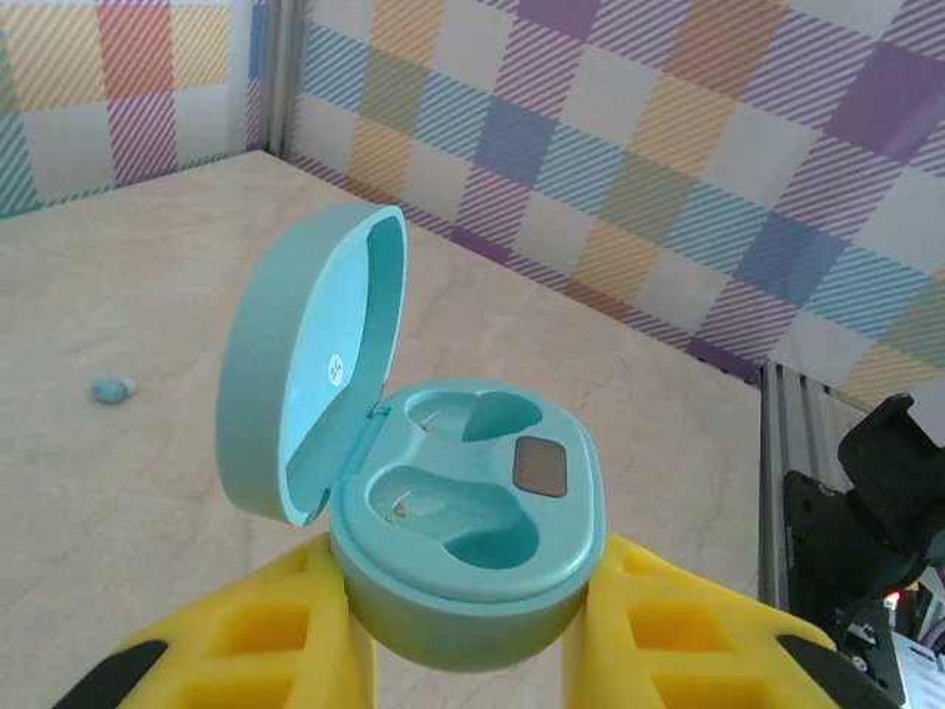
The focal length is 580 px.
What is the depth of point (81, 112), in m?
0.569
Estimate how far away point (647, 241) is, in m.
0.710
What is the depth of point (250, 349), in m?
0.065
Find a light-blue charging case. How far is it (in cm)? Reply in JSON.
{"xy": [461, 483], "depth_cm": 8.7}
